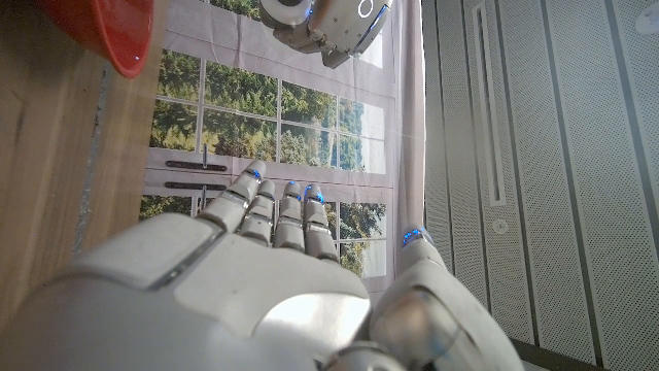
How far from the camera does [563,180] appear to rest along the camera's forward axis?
1048mm

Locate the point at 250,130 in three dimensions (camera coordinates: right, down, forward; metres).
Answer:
(-0.227, -0.160, 0.631)

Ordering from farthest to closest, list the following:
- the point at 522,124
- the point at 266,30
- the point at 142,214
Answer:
the point at 522,124 > the point at 266,30 > the point at 142,214

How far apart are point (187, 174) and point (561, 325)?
1544mm

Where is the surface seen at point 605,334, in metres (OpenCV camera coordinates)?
(1.072, 0.512, 0.909)

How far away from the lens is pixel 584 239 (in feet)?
3.206

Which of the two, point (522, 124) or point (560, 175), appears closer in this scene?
point (560, 175)

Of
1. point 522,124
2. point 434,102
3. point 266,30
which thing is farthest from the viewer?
point 434,102

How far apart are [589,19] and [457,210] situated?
3.253ft

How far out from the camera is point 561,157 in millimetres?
1061

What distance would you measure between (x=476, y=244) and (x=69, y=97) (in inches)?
63.53

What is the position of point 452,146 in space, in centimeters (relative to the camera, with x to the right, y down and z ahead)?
(79.5, -28.9, 154.0)

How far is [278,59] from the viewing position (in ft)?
2.255

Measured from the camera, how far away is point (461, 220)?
4.732 ft

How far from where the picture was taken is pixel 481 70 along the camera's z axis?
141.8 centimetres

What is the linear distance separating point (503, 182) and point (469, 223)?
0.280 m

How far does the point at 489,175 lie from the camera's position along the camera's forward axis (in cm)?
132.3

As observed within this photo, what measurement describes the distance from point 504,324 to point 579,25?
1365mm

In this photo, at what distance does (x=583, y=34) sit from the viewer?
1036 mm

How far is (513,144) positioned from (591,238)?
0.509 metres

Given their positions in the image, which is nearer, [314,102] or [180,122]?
[180,122]

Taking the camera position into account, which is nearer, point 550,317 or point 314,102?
point 314,102

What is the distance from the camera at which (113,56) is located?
0.171 metres
